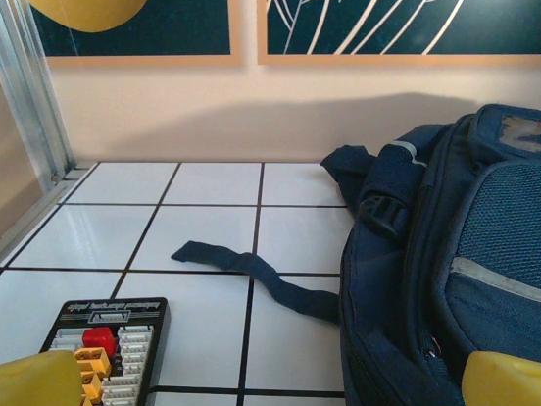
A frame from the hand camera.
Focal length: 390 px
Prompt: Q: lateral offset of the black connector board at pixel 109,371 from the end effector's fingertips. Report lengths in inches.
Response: Left by 3.4 in.

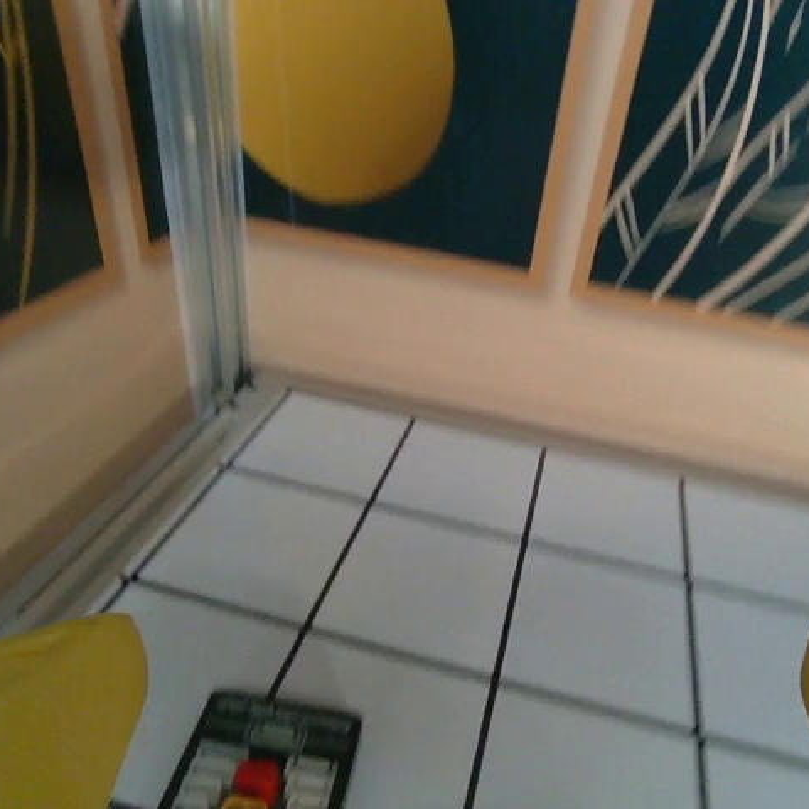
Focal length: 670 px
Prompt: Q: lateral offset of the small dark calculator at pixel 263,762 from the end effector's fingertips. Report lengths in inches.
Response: Left by 3.2 in.

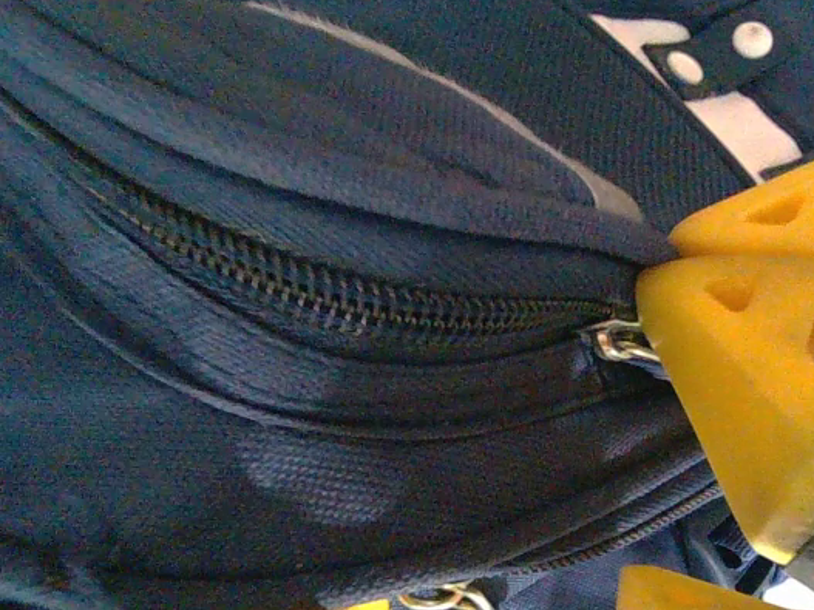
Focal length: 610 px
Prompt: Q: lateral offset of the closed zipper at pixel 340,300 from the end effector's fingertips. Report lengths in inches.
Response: Left by 0.7 in.

